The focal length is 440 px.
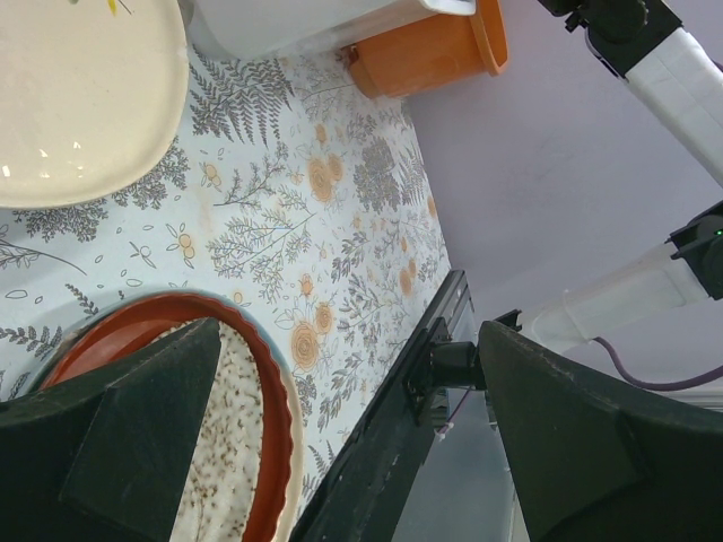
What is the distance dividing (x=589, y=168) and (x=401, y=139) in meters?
0.314

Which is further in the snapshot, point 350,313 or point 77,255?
point 350,313

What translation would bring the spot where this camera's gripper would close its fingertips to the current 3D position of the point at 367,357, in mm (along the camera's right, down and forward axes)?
(18, 72, 336)

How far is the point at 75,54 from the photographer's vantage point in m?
0.195

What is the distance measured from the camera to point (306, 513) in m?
0.356

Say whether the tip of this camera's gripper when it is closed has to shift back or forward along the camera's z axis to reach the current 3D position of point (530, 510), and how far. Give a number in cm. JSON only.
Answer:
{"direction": "back", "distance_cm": 4.3}

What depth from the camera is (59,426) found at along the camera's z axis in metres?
0.069

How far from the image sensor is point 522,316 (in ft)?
1.870

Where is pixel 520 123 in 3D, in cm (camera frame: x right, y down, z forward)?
(27.9, -25.2, 73.4)

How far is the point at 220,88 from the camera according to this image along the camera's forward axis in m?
0.341

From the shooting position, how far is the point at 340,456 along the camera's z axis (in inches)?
16.27

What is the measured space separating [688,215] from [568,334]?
13.91 inches

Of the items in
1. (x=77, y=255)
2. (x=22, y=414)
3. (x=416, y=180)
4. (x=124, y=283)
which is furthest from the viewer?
(x=416, y=180)

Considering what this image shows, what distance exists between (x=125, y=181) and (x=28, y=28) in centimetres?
6.9

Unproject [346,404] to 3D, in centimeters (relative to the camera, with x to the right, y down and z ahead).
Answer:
(-0.6, 12.6, 43.2)

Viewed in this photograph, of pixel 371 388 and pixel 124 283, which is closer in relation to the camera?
pixel 124 283

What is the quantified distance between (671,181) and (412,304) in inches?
17.88

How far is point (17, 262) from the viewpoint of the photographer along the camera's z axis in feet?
0.659

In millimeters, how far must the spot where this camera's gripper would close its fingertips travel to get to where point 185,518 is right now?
165

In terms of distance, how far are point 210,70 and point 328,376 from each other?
27.5cm

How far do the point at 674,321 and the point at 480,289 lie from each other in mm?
327

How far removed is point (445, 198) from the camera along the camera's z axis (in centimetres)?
82.9

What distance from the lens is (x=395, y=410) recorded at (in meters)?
0.526

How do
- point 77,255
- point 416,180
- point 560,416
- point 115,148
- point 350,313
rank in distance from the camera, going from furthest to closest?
point 416,180
point 350,313
point 77,255
point 115,148
point 560,416

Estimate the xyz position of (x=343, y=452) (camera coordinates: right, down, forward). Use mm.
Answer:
(-8, 169, 421)

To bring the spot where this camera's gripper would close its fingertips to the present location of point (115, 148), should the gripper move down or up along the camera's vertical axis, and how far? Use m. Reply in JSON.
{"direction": "up", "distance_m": 0.077}

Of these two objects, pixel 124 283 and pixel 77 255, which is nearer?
pixel 77 255
